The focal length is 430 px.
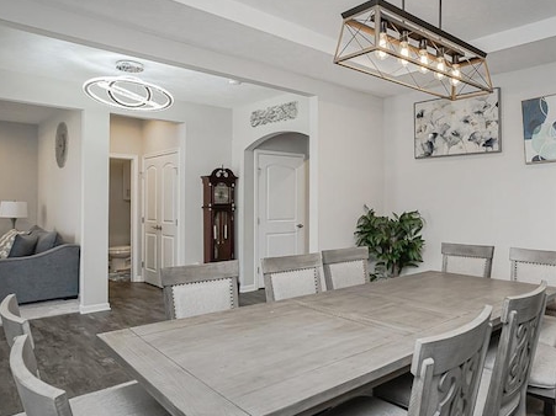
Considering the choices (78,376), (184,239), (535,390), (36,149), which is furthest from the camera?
(36,149)

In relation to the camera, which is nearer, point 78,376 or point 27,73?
point 78,376

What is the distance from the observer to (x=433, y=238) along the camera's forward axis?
446 centimetres

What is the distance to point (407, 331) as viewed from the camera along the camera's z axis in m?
1.75

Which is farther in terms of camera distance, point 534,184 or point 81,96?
point 81,96

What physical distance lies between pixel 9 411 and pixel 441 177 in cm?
409

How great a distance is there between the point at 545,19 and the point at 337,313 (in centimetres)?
279

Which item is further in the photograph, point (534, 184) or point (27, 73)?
point (27, 73)

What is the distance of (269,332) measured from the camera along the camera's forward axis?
179 centimetres

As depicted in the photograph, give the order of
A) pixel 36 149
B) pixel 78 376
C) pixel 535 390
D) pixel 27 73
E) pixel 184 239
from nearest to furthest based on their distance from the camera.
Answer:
pixel 535 390, pixel 78 376, pixel 27 73, pixel 184 239, pixel 36 149

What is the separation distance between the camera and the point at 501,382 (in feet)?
4.79

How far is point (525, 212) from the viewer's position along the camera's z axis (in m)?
3.73

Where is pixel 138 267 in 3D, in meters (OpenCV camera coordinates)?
(-2.28, 1.00, 7.31)

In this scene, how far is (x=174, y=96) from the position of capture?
18.8 feet

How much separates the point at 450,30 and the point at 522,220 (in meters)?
1.83

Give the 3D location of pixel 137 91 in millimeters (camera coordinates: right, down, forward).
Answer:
(-1617, -1351, 5247)

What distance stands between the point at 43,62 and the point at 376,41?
378cm

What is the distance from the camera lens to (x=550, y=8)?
291cm

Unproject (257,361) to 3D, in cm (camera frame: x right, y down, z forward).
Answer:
(-7, 53, 146)

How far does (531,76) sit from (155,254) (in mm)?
5606

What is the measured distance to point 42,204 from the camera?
7.81m

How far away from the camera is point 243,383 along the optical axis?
1278 mm

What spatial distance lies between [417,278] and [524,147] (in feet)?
5.85
